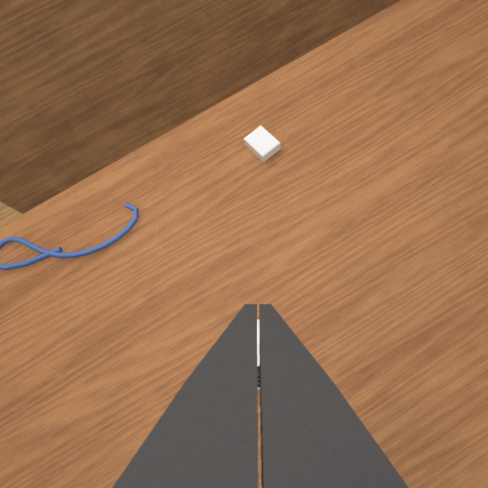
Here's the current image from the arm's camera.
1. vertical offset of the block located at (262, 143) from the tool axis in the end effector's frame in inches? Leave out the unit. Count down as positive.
-2.9
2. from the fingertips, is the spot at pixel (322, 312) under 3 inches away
No.
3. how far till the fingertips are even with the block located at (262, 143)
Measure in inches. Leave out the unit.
8.5
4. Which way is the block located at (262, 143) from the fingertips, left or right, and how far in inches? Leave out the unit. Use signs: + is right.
0.2
